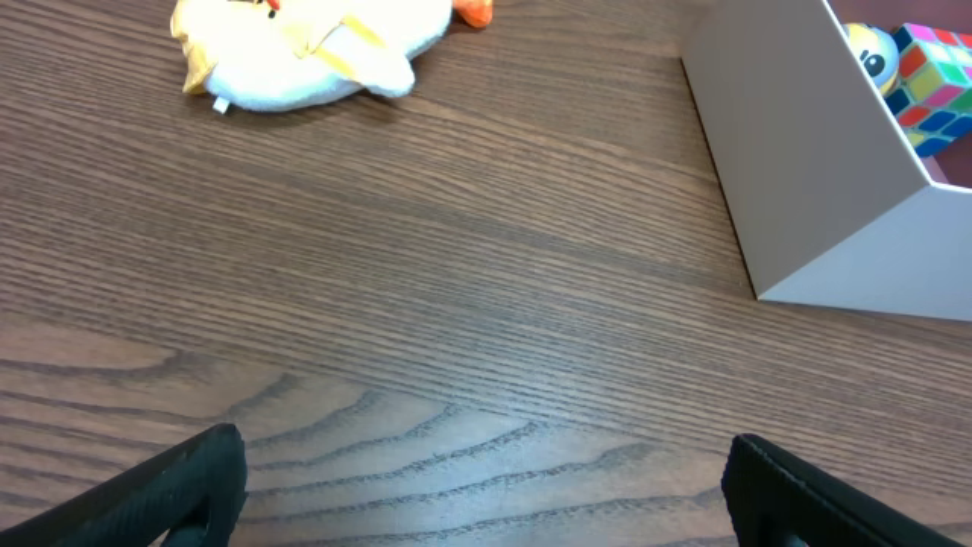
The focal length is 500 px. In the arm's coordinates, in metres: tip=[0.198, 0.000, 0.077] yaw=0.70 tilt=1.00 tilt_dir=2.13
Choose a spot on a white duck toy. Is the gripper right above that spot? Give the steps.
White duck toy: at (281, 53)
Going straight down, the gripper lands at: (427, 497)
Error right in the picture: about -0.080 m
Error up in the picture: about 0.171 m
Picture right, in the arm's axes = (cos(yaw), sin(yaw)) = (cos(0.70), sin(0.70)) = (0.765, 0.644)
Picture up, in the arm's axes = (-sin(yaw), cos(yaw)) = (-0.644, 0.765)
Move = error right * picture right + error up * picture up = -0.080 * (0.765, 0.644) + 0.171 * (-0.644, 0.765) = (-0.171, 0.079) m
Target = tip + move = (0.198, 0.000) + (-0.171, 0.079) = (0.027, 0.079) m
Distance to move = sqrt((-0.171)^2 + 0.079^2) = 0.188 m
Lined up (within 0.02 m)? 0.188 >= 0.02, so no
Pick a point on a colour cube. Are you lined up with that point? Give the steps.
Colour cube: at (930, 99)
Going straight down, the gripper lands at: (427, 497)
Error right in the picture: about 0.287 m
Error up in the picture: about 0.229 m
Picture right, in the arm's axes = (cos(yaw), sin(yaw)) = (cos(0.70), sin(0.70)) = (0.765, 0.644)
Picture up, in the arm's axes = (-sin(yaw), cos(yaw)) = (-0.644, 0.765)
Move = error right * picture right + error up * picture up = 0.287 * (0.765, 0.644) + 0.229 * (-0.644, 0.765) = (0.072, 0.360) m
Target = tip + move = (0.198, 0.000) + (0.072, 0.360) = (0.270, 0.360) m
Distance to move = sqrt(0.072^2 + 0.360^2) = 0.367 m
Lined up (within 0.02 m)? 0.367 >= 0.02, so no
